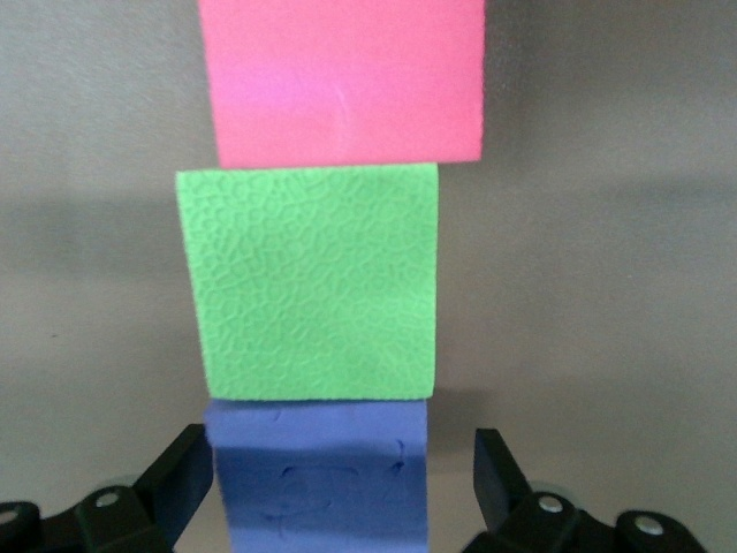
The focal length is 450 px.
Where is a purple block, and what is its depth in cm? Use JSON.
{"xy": [324, 477], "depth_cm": 12.3}
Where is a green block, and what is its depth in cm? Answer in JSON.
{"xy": [313, 259], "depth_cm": 10.9}
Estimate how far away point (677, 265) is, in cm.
16.0
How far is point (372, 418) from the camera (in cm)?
11.9
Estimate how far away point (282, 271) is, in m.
0.110
